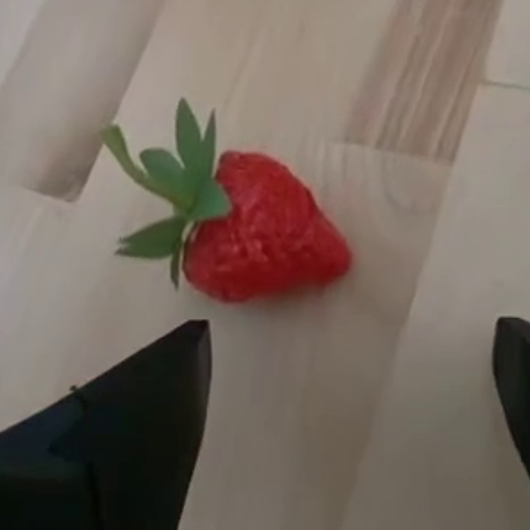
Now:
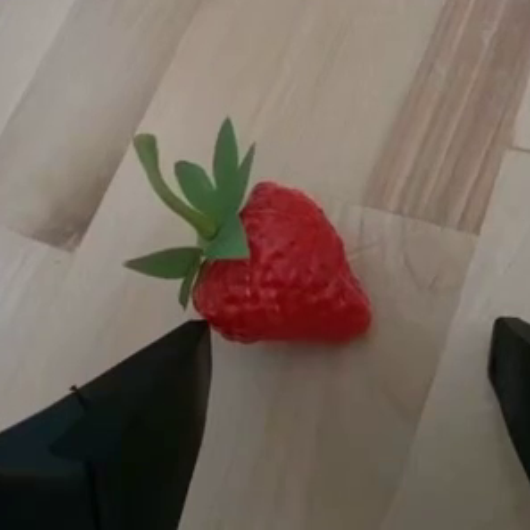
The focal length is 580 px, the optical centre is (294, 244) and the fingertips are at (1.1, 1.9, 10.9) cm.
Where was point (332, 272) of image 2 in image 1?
[308, 219]
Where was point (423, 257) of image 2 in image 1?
[402, 185]
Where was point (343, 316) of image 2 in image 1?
[325, 256]
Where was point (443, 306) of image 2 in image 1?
[421, 227]
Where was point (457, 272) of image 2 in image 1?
[434, 197]
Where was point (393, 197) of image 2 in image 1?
[374, 131]
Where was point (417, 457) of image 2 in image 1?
[397, 386]
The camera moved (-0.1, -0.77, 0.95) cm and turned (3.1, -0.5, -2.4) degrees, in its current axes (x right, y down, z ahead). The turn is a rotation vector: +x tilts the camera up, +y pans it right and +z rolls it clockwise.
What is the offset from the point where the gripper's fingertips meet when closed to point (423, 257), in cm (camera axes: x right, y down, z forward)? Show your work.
In image 1: (402, 185)
Lens distortion: small
With the camera's turn undone = (402, 185) rotated by (-3.1, 0.5, 2.4) degrees = (409, 221)
Shift in y = 221 - 257 = -36 px
Pixels from centre = 221 - 244 = -23 px
Depth = (focal length × move down - pixels from centre × move ahead) / shift = (580 × (-0.77) - (-23) × 0.95) / (-36) = (-446.6 - (-21.85)) / (-36) = -424.75 / (-36) = 11.8 cm
Right of the camera = (x - centre x) × depth / focal length = (423 - 294) × 11.8 / 580 = 2.6 cm
Down from the camera = (y - centre y) × depth / focal length = (257 - 244) × 11.8 / 580 = 0.3 cm
From the fingertips = (right, down, depth) - fingertips = (2.6, 0.3, 11.8) - (1.1, 1.9, 10.9) = (1.5, -1.6, 0.9) cm
Would the fingertips close on that exact spot? maybe
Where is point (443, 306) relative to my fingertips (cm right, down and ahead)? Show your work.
In image 1: (421, 227)
Lens distortion: small
With the camera's turn undone = (421, 227) rotated by (-3.1, 0.5, 2.4) degrees = (426, 264)
Shift in y = 264 - 306 = -42 px
Pixels from centre = 264 - 244 = 20 px
Depth = (focal length × move down - pixels from centre × move ahead) / shift = (580 × (-0.77) - 20 × 0.95) / (-42) = (-446.6 - 19) / (-42) = -465.6 / (-42) = 11.1 cm
Right of the camera = (x - centre x) × depth / focal length = (443 - 294) × 11.1 / 580 = 2.9 cm
Down from the camera = (y - centre y) × depth / focal length = (306 - 244) × 11.1 / 580 = 1.2 cm
From the fingertips = (right, down, depth) - fingertips = (2.9, 1.2, 11.1) - (1.1, 1.9, 10.9) = (1.8, -0.7, 0.2) cm
Would the fingertips close on that exact spot? yes
